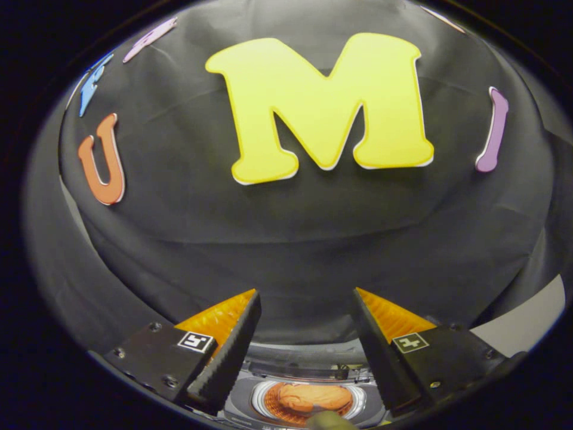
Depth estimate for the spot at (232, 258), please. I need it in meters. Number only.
0.495
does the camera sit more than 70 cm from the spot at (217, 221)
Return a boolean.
False
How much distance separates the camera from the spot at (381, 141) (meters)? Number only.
0.277
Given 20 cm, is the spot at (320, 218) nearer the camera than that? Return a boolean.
False
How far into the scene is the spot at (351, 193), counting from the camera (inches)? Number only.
13.8
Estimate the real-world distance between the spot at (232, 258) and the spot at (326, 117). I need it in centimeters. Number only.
44.0
